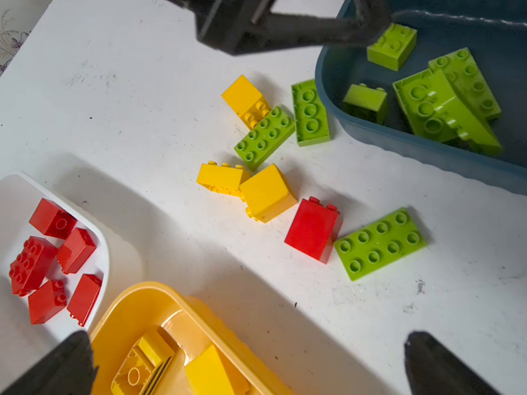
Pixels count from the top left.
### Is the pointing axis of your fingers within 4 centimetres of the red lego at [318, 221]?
No

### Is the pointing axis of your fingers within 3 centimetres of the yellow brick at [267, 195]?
No

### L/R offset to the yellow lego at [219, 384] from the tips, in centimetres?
Left 1.9 centimetres

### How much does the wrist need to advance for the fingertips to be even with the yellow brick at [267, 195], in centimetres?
18.1 centimetres

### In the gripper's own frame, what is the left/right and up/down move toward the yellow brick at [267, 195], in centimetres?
Right 2.1 centimetres, then down 6.4 centimetres

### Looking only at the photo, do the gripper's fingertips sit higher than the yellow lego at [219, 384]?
Yes

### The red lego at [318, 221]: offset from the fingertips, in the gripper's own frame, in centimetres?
Right 6.0 centimetres, then down 6.8 centimetres, then forward 15.0 centimetres

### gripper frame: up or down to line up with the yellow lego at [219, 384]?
Down

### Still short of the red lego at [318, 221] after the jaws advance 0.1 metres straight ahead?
Yes

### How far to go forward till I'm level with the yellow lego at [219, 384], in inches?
3.4 inches

